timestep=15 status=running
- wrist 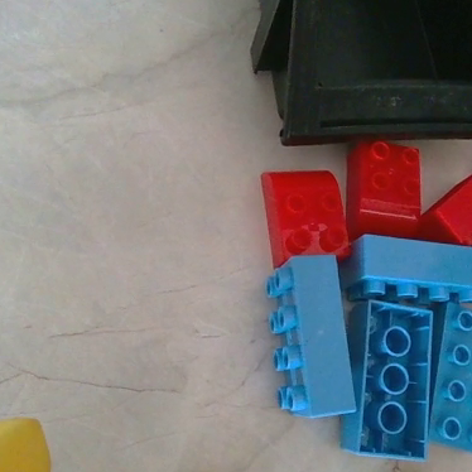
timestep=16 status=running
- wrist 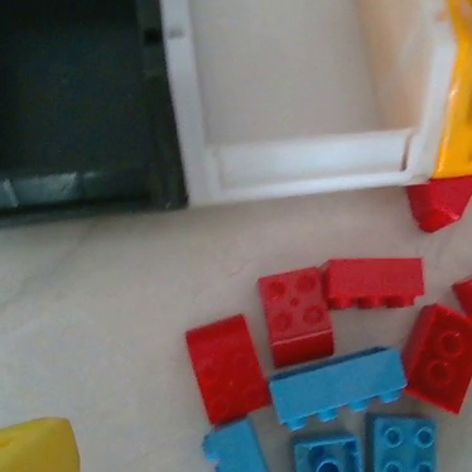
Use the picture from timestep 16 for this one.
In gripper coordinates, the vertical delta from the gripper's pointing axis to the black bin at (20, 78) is 4 cm up.
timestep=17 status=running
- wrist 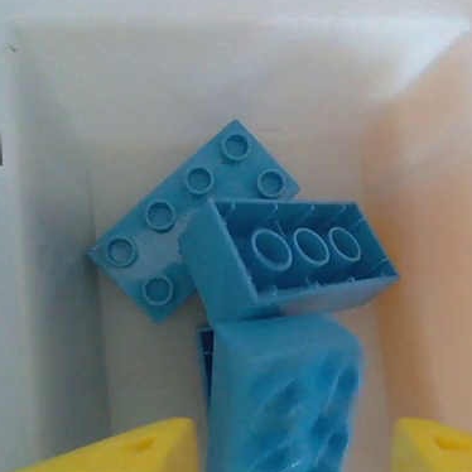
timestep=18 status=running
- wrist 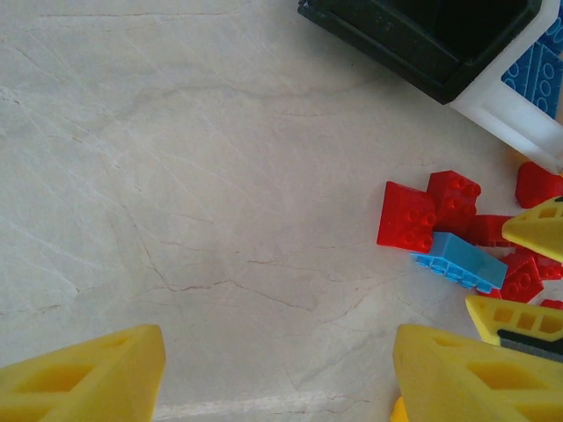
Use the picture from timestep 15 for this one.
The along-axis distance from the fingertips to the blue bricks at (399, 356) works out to 11 cm.
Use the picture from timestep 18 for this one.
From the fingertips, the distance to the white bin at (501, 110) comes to 23 cm.
